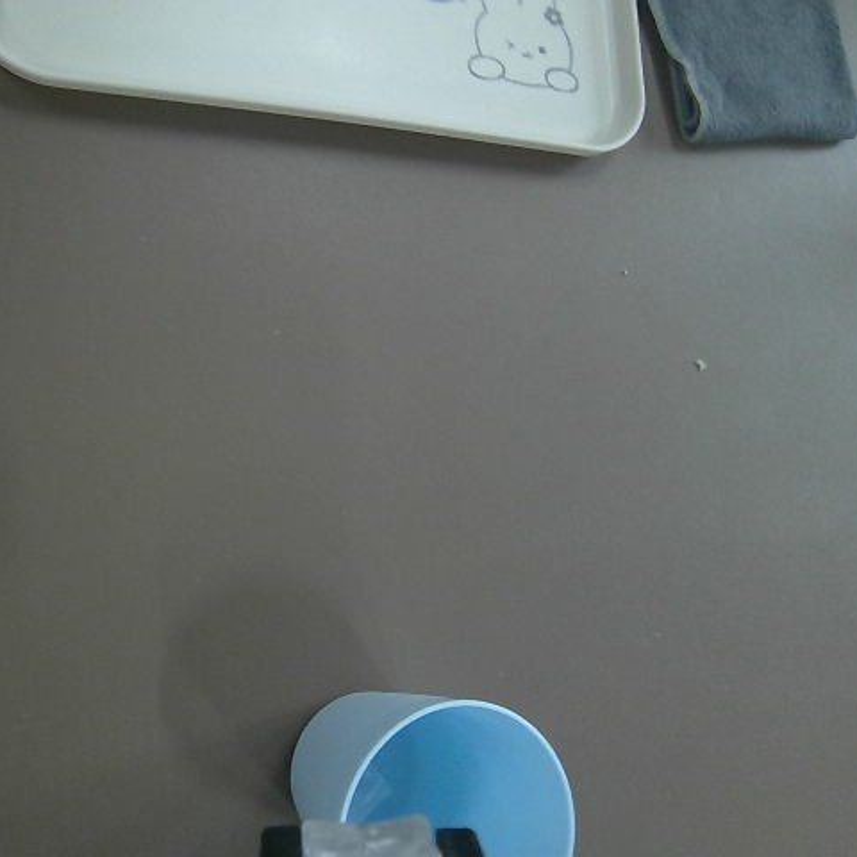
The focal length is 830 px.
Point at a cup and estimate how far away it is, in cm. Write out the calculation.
Location: (472, 786)
Opposite edges: (291, 758), (570, 787)
Size in the image = sqrt((570 - 291)**2 + (787 - 758)**2) = 281 px
Actual size ~ 9.7 cm
Distance = focal length * actual size / size in the image = 830 * 9.7 / 281 = 28.7 cm
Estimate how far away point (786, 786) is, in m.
0.38
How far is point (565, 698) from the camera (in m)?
0.35
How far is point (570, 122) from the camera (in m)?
0.40
